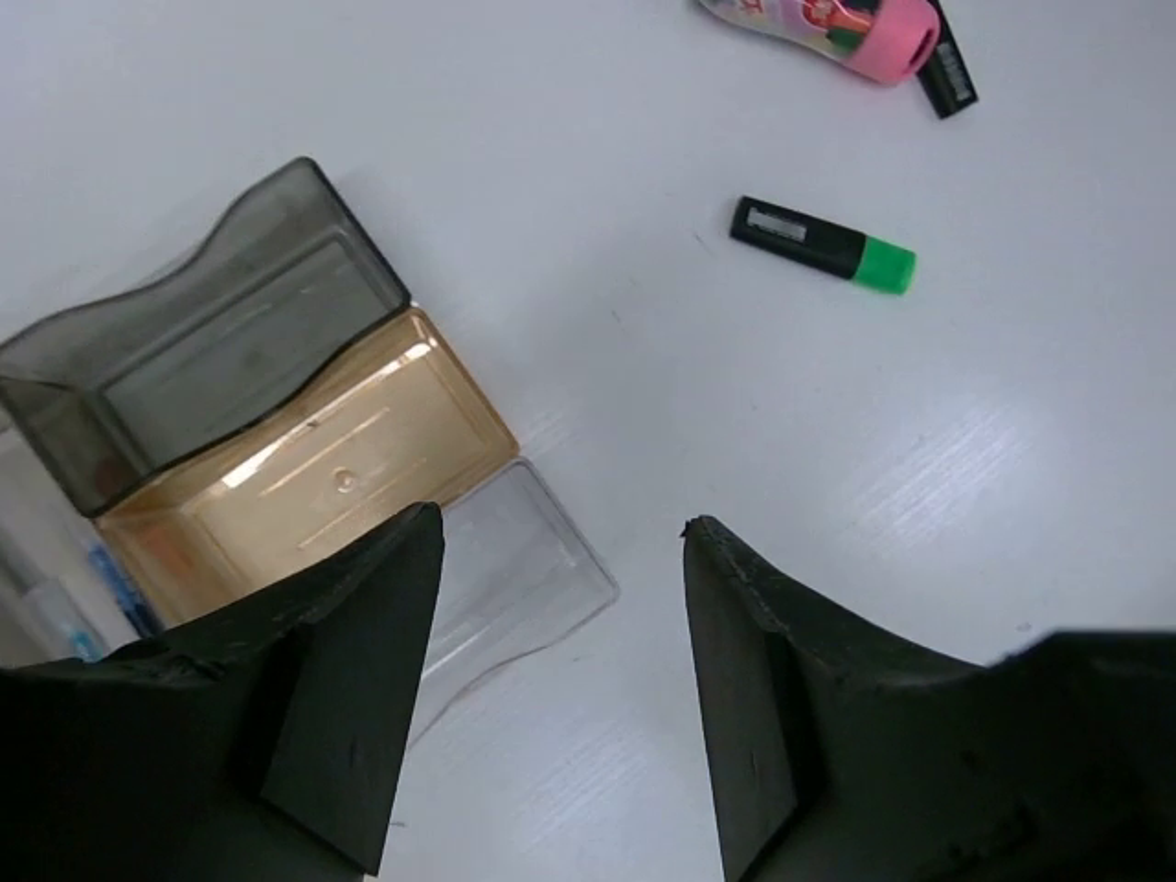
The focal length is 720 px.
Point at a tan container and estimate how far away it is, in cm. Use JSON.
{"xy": [394, 430], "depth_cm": 37.1}
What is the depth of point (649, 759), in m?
0.392
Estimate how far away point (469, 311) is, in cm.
37.8
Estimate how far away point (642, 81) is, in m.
0.392
